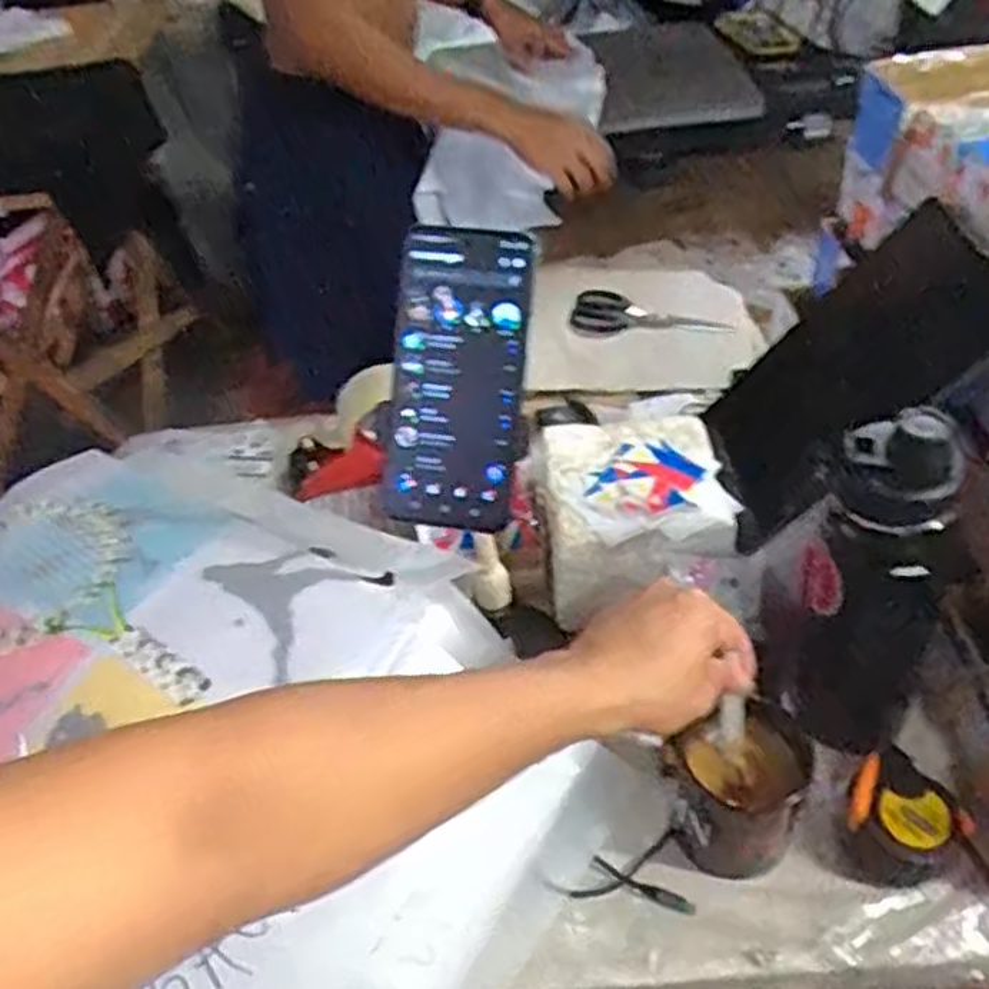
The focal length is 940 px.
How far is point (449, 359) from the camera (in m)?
0.524
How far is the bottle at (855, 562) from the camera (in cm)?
63.4
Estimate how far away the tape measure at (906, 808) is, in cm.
61.5
